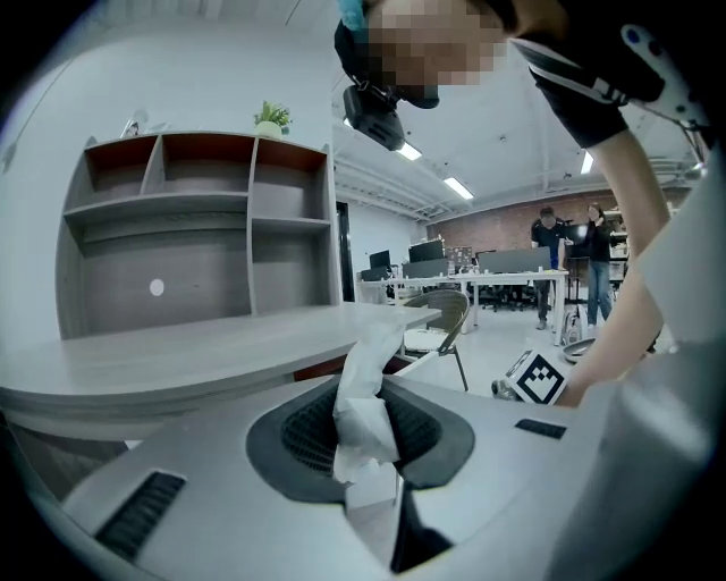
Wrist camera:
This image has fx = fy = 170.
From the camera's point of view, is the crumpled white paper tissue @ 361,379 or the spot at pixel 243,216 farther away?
The spot at pixel 243,216
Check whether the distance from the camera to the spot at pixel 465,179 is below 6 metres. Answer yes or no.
Yes
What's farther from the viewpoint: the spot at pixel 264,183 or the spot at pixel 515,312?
The spot at pixel 515,312
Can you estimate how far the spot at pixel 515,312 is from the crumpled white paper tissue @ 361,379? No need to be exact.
4.1 metres
